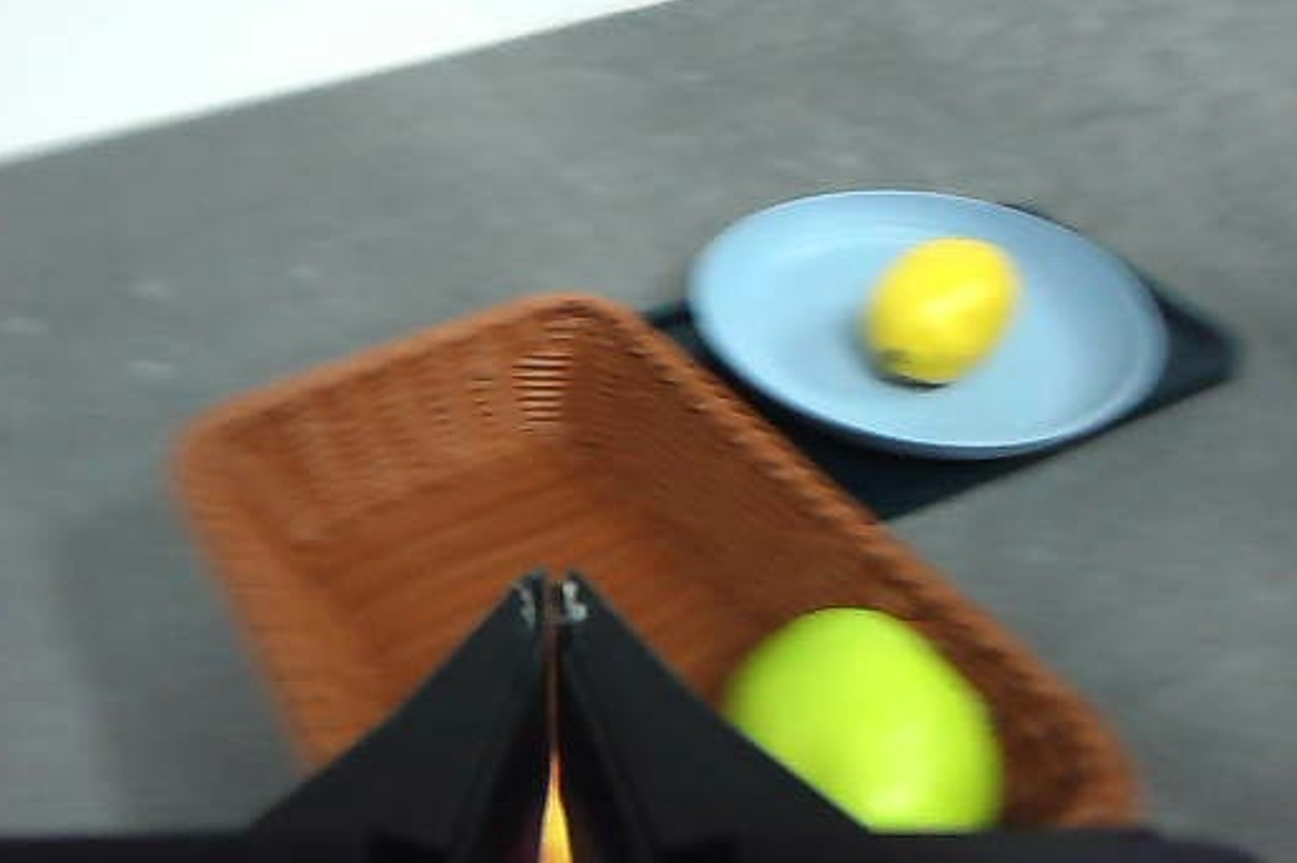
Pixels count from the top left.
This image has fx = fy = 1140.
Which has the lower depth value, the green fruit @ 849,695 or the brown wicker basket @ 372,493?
green fruit
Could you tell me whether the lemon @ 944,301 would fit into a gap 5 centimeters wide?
no
